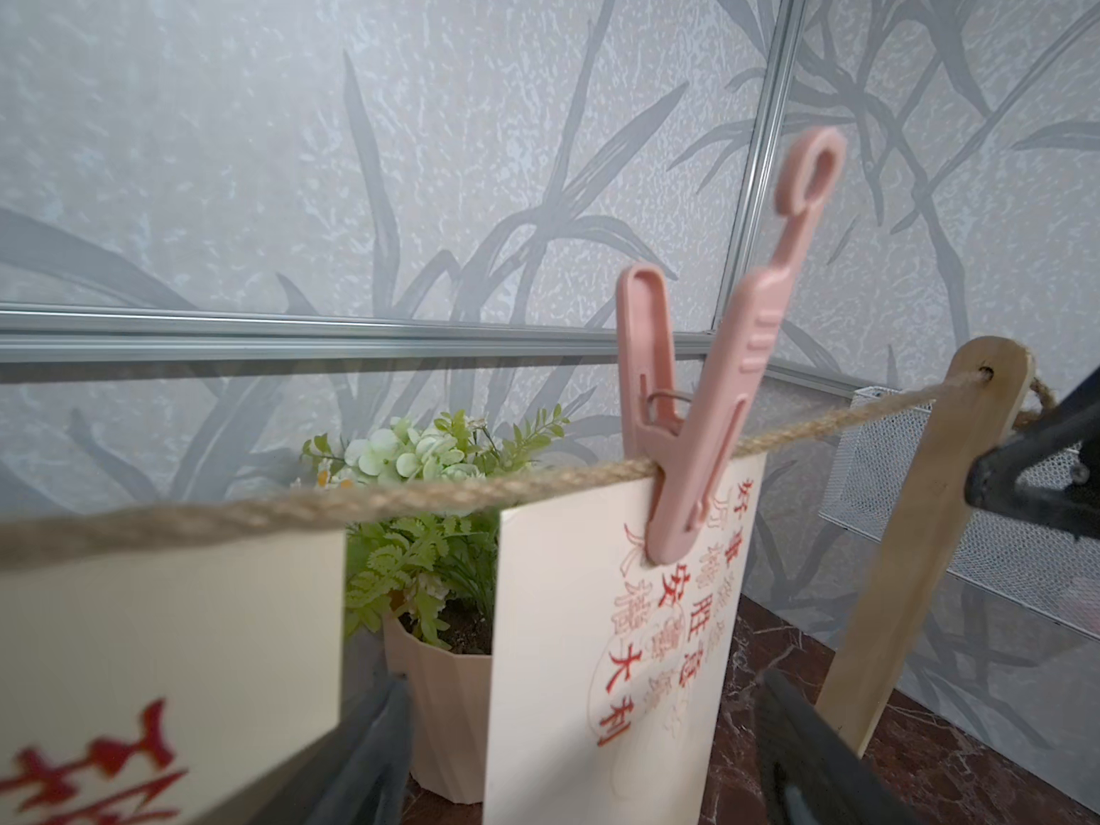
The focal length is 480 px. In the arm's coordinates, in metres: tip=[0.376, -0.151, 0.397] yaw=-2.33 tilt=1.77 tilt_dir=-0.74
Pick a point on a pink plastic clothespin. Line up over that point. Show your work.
Pink plastic clothespin: at (687, 445)
Spot straight below the gripper: (582, 693)
Error right in the picture ≈ 0.014 m
Error up in the picture ≈ 0.009 m
Picture right, in the arm's axes = (cos(yaw), sin(yaw)) = (cos(-2.33), sin(-2.33)) = (-0.688, -0.725)
Picture up, in the arm's axes = (-sin(yaw), cos(yaw)) = (0.725, -0.688)
Move = error right * picture right + error up * picture up = 0.014 * (-0.688, -0.725) + 0.009 * (0.725, -0.688) = (-0.003, -0.016) m
New position = tip + move = (0.376, -0.151) + (-0.003, -0.016) = (0.373, -0.167) m
Length of the move = sqrt((-0.003)^2 + (-0.016)^2) = 0.016 m
Lined up to begin with (within 0.02 m)? 0.016 < 0.02, so yes
